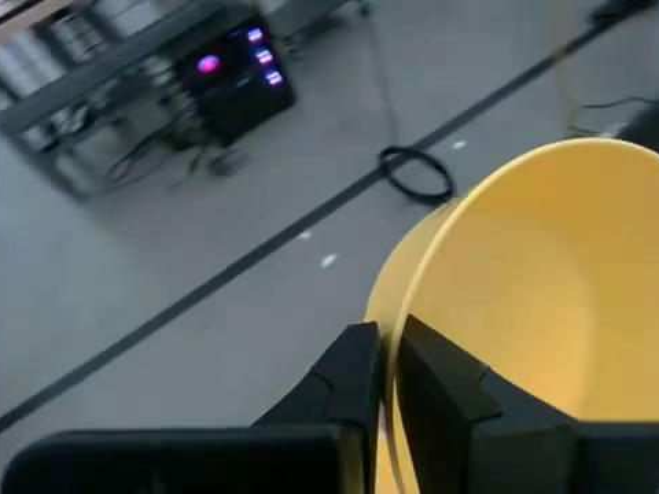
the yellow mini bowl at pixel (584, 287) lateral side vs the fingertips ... right
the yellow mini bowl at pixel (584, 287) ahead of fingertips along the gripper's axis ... 50 millimetres
